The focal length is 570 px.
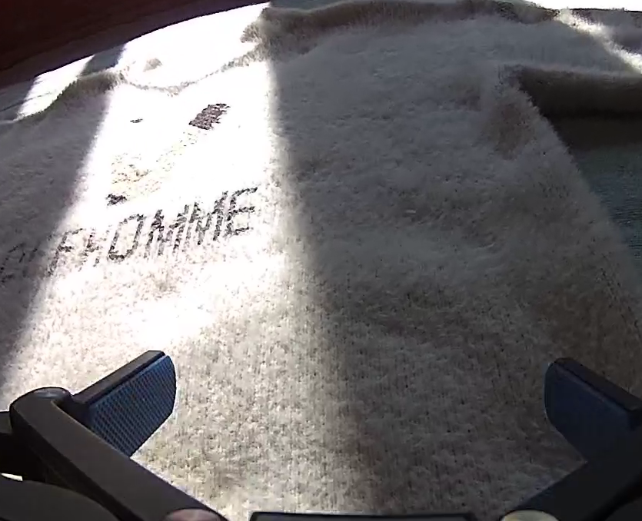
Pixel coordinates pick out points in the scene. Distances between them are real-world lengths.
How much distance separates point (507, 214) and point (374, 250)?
5.5cm

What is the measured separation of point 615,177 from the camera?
9.30 inches

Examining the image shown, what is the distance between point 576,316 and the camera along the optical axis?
17.5 cm

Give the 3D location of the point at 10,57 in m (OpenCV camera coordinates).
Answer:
(-0.494, -0.308, 0.765)

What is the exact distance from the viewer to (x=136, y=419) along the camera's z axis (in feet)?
0.376

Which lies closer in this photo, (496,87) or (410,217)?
(410,217)

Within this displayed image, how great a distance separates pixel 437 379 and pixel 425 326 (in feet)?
0.069

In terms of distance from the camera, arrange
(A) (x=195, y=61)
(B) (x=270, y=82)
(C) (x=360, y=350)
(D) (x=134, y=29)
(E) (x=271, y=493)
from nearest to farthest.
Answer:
(E) (x=271, y=493) < (C) (x=360, y=350) < (B) (x=270, y=82) < (A) (x=195, y=61) < (D) (x=134, y=29)

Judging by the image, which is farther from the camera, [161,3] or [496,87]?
[161,3]

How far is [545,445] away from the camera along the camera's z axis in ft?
0.490

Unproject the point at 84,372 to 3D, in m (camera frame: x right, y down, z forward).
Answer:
(-0.093, 0.045, 0.210)

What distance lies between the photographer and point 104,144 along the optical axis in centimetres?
36.7

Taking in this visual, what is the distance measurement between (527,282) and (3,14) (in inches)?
34.69

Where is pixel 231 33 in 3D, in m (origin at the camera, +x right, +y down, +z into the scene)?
(-0.081, -0.198, 0.472)

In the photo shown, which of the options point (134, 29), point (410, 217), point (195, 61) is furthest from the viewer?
point (134, 29)

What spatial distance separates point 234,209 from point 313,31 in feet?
0.754

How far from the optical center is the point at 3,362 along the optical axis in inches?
8.87

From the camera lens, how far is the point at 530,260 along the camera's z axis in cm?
19.7

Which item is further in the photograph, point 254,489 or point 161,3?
point 161,3

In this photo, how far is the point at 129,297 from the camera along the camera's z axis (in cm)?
23.9

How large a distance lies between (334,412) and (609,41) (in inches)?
12.27

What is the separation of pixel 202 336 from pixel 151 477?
0.141m

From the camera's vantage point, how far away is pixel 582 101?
0.269 metres
